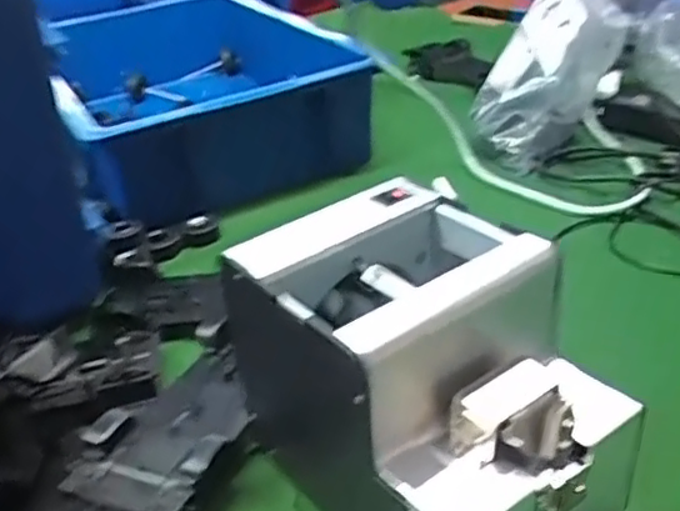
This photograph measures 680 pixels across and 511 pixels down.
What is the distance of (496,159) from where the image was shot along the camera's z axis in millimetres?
807

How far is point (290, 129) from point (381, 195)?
1.186ft

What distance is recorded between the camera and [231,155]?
785 millimetres

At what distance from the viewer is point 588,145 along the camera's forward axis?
797mm

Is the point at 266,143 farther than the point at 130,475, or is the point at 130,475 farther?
the point at 266,143

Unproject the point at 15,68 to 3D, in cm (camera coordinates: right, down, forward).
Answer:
(-19.6, -11.3, 45.8)

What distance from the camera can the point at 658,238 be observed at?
646 millimetres

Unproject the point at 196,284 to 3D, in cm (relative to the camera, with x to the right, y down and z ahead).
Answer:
(-11.4, 2.3, 59.9)

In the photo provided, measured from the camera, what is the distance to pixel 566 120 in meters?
0.802

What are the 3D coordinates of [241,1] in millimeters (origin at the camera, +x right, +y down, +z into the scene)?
(-140, -361, 1092)

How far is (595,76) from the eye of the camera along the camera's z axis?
85.4cm

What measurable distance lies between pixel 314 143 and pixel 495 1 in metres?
0.774

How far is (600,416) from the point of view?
36.0 centimetres

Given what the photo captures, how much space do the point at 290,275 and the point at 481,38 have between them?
3.030ft

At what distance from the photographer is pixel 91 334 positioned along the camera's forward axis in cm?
55.2

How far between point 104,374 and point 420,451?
0.258 metres

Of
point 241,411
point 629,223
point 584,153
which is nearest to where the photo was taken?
point 241,411

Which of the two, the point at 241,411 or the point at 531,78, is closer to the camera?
the point at 241,411

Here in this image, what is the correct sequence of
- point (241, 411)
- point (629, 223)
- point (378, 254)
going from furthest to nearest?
point (629, 223) > point (241, 411) > point (378, 254)

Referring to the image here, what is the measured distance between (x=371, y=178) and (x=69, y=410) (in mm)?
452

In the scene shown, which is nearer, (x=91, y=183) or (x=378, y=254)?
(x=378, y=254)

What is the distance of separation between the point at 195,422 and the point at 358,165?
0.449m

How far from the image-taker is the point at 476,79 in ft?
3.208
